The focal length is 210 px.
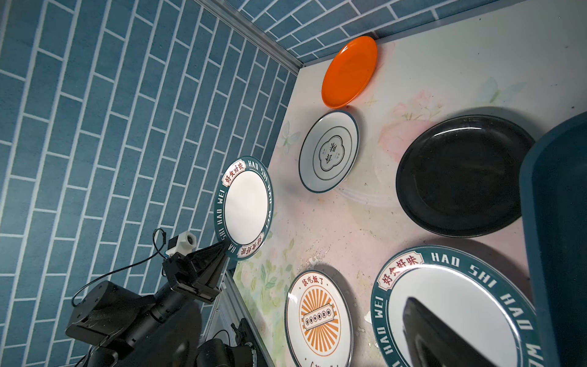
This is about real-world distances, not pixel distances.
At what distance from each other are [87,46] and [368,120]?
2.042 ft

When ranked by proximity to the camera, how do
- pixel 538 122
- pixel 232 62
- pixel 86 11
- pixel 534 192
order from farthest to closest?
pixel 232 62
pixel 86 11
pixel 538 122
pixel 534 192

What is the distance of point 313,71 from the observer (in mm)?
606

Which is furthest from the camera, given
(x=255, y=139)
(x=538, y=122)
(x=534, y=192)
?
(x=255, y=139)

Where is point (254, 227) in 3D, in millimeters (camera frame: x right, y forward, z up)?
(-78, 367, -60)

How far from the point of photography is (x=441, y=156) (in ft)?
0.956

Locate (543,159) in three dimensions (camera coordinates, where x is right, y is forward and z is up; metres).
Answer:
(0.214, 0.180, 0.027)

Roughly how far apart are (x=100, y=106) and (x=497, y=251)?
0.778m

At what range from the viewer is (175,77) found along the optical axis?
54.9 centimetres

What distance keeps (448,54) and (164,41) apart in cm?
62.0

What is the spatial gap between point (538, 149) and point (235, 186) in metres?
0.403

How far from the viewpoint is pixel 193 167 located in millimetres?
629

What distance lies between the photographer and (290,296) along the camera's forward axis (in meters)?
0.472

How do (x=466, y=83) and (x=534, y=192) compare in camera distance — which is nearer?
(x=534, y=192)

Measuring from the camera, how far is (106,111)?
0.492 metres

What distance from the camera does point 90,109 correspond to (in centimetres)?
47.6

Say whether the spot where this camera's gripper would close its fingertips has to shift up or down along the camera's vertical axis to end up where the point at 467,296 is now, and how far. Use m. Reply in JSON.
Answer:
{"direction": "down", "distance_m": 0.065}

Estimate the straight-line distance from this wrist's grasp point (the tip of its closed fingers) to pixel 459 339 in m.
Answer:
0.061

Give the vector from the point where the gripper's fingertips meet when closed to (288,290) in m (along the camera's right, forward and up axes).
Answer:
(-0.021, 0.379, -0.161)

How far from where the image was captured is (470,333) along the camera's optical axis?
0.237m

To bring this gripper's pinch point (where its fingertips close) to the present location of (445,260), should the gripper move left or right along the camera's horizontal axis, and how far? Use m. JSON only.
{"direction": "right", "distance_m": 0.188}

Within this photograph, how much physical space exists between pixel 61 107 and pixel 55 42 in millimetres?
119

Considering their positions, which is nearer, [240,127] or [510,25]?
[510,25]

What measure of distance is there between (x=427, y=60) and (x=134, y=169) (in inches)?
27.60

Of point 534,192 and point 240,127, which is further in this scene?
point 240,127

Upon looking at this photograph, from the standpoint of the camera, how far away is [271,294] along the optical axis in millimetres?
546

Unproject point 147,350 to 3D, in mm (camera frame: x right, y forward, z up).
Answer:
(-46, 63, -45)
